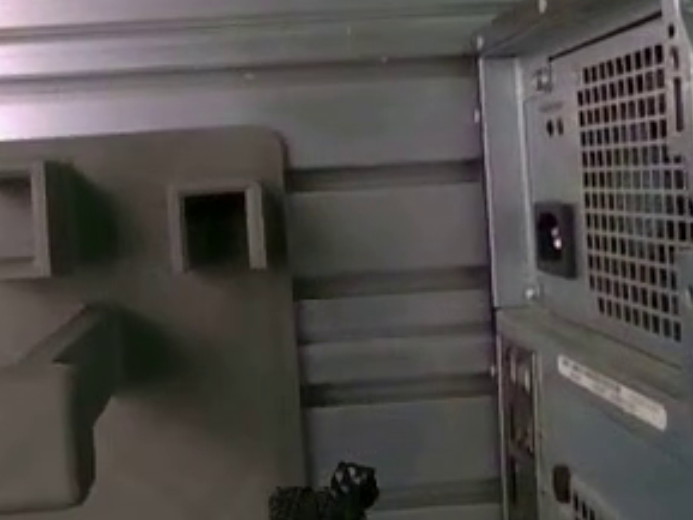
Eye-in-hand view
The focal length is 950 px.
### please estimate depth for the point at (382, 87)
Estimated at 0.351 metres.

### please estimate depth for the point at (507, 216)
Estimated at 0.349 metres.

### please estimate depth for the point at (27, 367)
Estimated at 0.213 metres.

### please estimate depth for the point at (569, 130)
Estimated at 0.305 metres.

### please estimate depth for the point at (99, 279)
Estimated at 0.338 metres.

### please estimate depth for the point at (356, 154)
Estimated at 0.352 metres.

